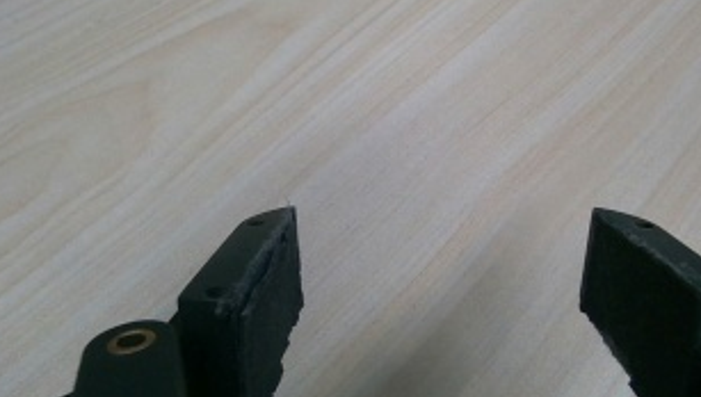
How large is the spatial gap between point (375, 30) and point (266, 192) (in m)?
0.075

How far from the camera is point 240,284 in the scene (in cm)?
7.5

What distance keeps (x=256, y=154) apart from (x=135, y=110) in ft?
0.140

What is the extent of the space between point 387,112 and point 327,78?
0.024 meters

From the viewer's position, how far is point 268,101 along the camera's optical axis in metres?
0.170

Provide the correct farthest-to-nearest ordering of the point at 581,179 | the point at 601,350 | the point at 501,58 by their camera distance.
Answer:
the point at 501,58 → the point at 581,179 → the point at 601,350

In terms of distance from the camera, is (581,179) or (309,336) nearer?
(309,336)

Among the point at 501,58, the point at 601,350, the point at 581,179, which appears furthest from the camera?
the point at 501,58

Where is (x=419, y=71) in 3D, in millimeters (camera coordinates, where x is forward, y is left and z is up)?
(176, -25, 45)

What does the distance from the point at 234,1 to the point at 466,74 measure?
9.0 cm

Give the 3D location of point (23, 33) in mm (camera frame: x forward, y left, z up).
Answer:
(182, 111, 56)

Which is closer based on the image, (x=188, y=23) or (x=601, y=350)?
(x=601, y=350)

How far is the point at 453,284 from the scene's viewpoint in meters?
0.142

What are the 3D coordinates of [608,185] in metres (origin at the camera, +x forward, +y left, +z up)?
(0.156, -0.085, 0.004)

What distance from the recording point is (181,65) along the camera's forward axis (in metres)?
0.176

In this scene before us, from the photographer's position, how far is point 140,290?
14.2 cm

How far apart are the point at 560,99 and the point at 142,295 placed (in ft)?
0.488

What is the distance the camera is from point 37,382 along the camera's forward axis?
0.431 feet

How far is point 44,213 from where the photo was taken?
152 millimetres

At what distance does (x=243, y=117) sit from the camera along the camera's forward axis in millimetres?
167

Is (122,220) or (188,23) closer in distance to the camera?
(122,220)

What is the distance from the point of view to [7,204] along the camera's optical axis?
0.503 feet

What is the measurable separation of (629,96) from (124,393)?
0.180 meters
